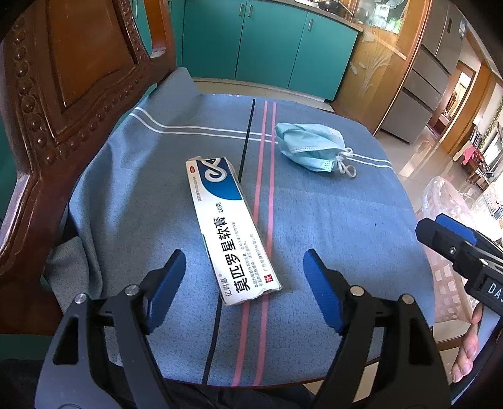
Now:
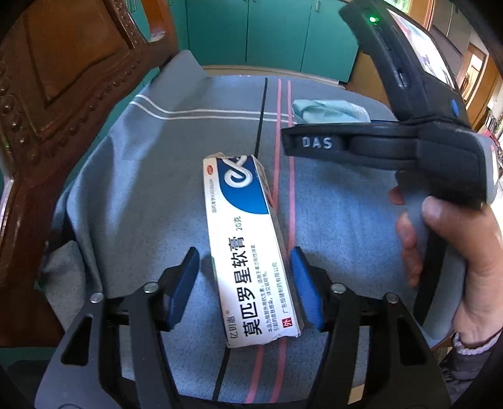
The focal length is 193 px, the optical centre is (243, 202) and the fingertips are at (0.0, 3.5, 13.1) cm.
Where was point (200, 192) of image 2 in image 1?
[189, 197]
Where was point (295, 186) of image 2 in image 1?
[273, 199]
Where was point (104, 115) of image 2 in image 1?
[110, 126]
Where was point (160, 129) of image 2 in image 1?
[156, 142]
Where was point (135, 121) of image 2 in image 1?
[133, 132]
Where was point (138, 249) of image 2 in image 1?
[135, 249]
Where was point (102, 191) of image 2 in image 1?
[102, 196]
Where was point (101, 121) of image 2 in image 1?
[107, 131]
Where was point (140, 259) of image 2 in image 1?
[138, 257]
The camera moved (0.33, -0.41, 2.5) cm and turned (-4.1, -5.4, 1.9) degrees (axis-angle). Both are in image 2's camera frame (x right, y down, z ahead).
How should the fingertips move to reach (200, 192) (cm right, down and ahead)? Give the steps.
In image 1: (189, 197)
Lens distortion: small
Without the rotation = (189, 197) rotated by (4.1, 5.4, -1.9) degrees = (208, 185)
Shift in x = 208 - 200 = 8 px, too small to triangulate
Depth ≈ 14.8 cm
Right of the camera = (x - centre x) · depth / focal length = (200 - 243) · 14.8 / 193 = -3.3 cm
Down from the camera = (y - centre y) · depth / focal length = (192 - 202) · 14.8 / 193 = -0.8 cm
From the fingertips = (right, down, depth) - fingertips = (-3.3, -0.8, 14.8) - (0.0, 3.5, 13.1) = (-3.3, -4.3, 1.7) cm
If I closed now, would that point be between the fingertips? no
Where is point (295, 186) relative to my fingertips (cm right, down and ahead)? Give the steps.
In image 1: (273, 199)
Lens distortion: small
Without the rotation = (273, 199) rotated by (4.1, 5.4, -1.9) degrees = (292, 184)
Shift in x = 292 - 295 = -3 px, too small to triangulate
Depth ≈ 15.2 cm
Right of the camera = (x - centre x) · depth / focal length = (295 - 243) · 15.2 / 193 = 4.1 cm
Down from the camera = (y - centre y) · depth / focal length = (186 - 202) · 15.2 / 193 = -1.3 cm
From the fingertips = (right, down, depth) - fingertips = (4.1, -1.3, 15.2) - (0.0, 3.5, 13.1) = (4.1, -4.8, 2.1) cm
If I closed now, would that point be between the fingertips? no
